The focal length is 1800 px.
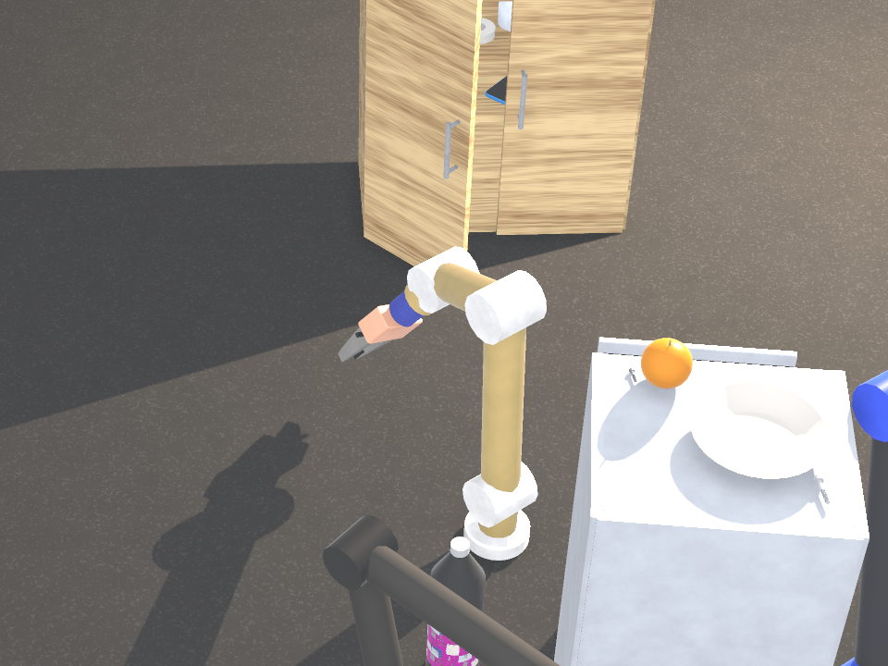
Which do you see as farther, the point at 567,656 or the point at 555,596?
the point at 555,596

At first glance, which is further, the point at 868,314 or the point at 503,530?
the point at 868,314

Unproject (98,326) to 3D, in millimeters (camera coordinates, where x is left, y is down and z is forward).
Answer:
(695, -12, 3632)

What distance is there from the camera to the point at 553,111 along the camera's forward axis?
369.8cm

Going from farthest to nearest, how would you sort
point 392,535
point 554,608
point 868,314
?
point 868,314 > point 554,608 > point 392,535

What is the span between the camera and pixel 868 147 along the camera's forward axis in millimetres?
4207

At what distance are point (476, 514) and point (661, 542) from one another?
0.858 m

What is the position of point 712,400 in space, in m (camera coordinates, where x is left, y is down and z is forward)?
(-0.368, 0.093, 2.469)

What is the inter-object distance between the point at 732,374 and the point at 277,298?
1.404 meters

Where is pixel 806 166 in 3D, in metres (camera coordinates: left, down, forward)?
(-0.831, -0.381, 4.139)

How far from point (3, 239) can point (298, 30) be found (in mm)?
1038

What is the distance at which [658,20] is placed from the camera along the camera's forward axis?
180.84 inches

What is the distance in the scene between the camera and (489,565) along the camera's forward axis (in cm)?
319.4

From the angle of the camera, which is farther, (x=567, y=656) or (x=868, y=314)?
(x=868, y=314)

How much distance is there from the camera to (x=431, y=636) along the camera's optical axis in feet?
9.608

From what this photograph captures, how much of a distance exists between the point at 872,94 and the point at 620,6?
1083 mm

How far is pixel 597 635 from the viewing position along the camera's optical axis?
246.9 cm

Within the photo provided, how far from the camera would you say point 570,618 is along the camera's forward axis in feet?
8.605

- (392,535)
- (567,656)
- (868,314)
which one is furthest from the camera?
(868,314)

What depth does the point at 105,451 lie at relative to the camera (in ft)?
11.053

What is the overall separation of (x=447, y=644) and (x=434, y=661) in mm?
64

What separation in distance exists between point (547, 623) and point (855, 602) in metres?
0.547

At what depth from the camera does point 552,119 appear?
12.178ft
